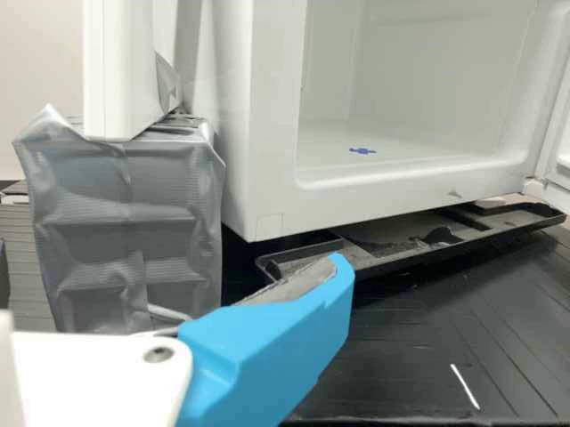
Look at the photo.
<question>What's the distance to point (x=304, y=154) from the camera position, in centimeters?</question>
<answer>35.3 cm</answer>
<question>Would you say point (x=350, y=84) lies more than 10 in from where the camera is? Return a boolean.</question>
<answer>true</answer>
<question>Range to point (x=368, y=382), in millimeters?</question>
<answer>194 mm</answer>
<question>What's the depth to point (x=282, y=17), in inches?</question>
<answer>8.3 in</answer>
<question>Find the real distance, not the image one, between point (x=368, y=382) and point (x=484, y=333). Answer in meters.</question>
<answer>0.087 m</answer>
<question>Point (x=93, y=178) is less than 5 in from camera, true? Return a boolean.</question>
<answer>false</answer>
